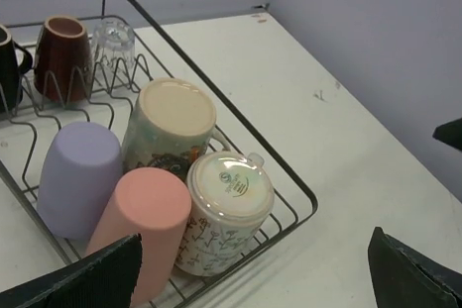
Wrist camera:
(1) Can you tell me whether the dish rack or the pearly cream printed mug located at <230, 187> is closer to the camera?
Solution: The pearly cream printed mug.
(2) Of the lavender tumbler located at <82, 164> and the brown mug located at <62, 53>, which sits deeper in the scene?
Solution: The brown mug.
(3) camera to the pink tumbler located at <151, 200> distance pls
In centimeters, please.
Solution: 29.9 cm.
